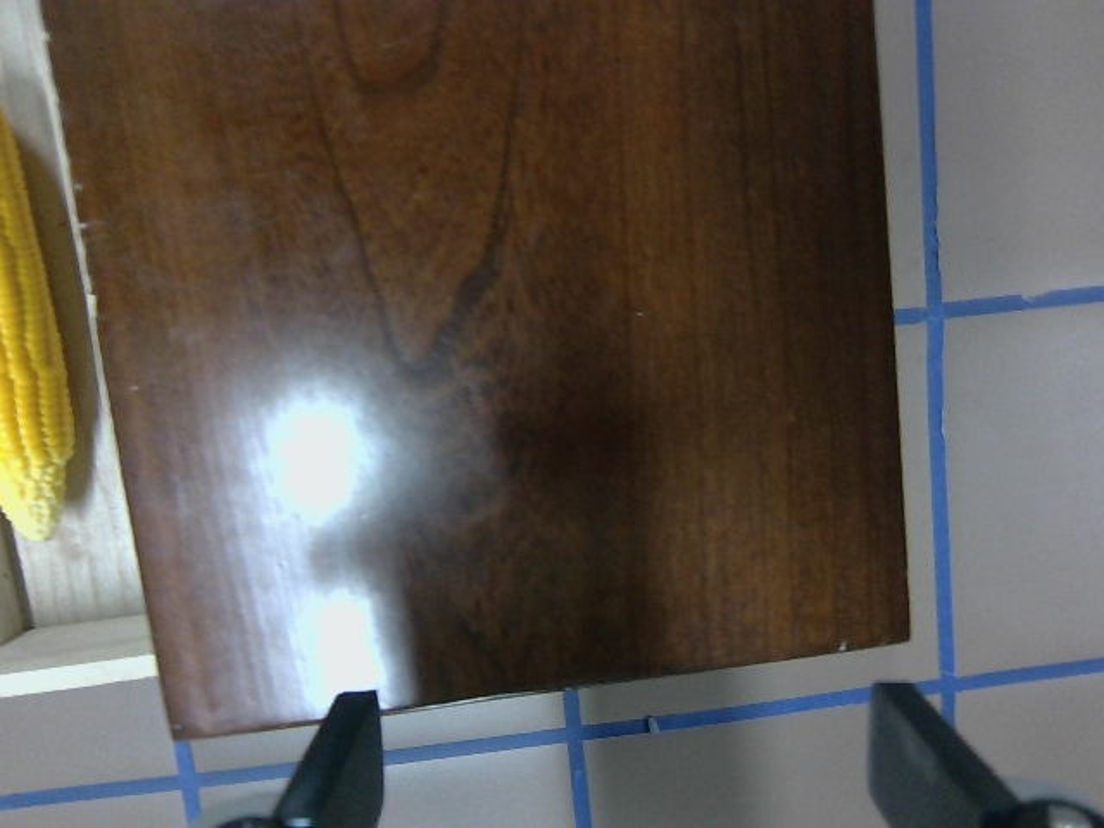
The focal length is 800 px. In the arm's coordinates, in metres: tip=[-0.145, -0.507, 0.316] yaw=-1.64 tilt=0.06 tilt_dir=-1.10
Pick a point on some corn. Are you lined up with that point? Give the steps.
Corn: at (37, 409)
Going straight down, the gripper lands at: (577, 557)
Error right in the picture ≈ -0.211 m
Error up in the picture ≈ 0.052 m
Picture right, in the arm's axes = (cos(yaw), sin(yaw)) = (cos(-1.64), sin(-1.64)) = (-0.069, -0.998)
Picture up, in the arm's axes = (-sin(yaw), cos(yaw)) = (0.998, -0.069)
Move = error right * picture right + error up * picture up = -0.211 * (-0.069, -0.998) + 0.052 * (0.998, -0.069) = (0.066, 0.207) m
Target = tip + move = (-0.145, -0.507) + (0.066, 0.207) = (-0.079, -0.300) m
Distance to move = sqrt(0.066^2 + 0.207^2) = 0.217 m
Lined up (within 0.02 m)? 0.217 >= 0.02, so no
